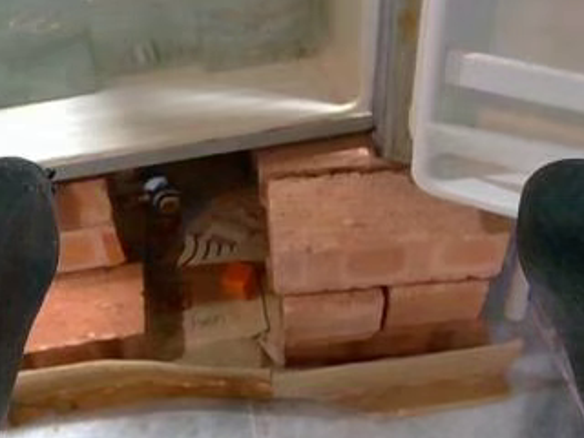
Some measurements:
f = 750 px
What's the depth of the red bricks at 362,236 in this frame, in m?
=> Approximately 0.655 m.
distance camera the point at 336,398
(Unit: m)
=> Approximately 0.756 m.
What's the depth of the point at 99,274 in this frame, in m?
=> Approximately 0.781 m.
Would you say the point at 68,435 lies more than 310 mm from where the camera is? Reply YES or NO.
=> YES.
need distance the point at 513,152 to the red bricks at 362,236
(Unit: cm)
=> Approximately 17.9 cm.
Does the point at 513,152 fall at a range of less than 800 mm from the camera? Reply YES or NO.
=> YES.
